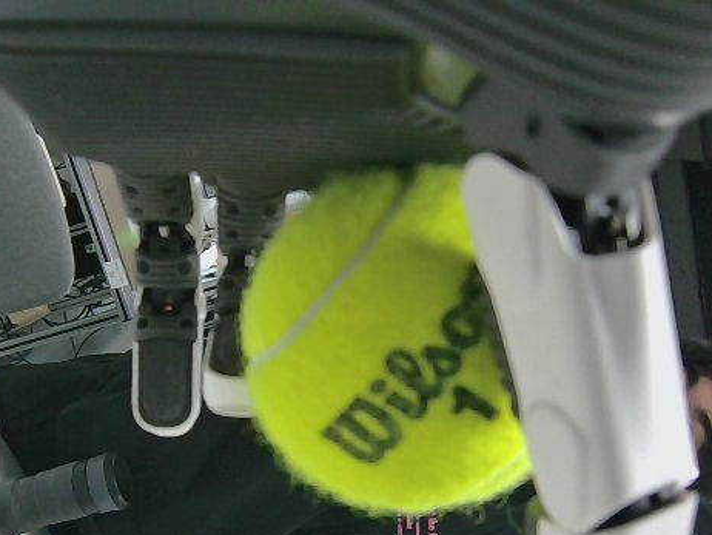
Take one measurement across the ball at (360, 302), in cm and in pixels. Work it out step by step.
Physical size ≈ 5.2 cm
Edge pixels: (332, 181), (410, 513)
Apparent size = √((410 − 332)² + (513 − 181)²) = 341 px
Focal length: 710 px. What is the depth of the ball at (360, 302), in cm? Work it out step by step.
Depth = focal length × physical size ÷ apparent size = 710 × 5.2 ÷ 341 = 10.8 cm
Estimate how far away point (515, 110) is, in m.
0.068
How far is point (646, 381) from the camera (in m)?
0.076
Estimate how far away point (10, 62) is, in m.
0.079
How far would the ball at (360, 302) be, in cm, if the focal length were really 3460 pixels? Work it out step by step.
Depth = focal length × physical size ÷ apparent size = 3460 × 5.2 ÷ 341 = 52.8 cm
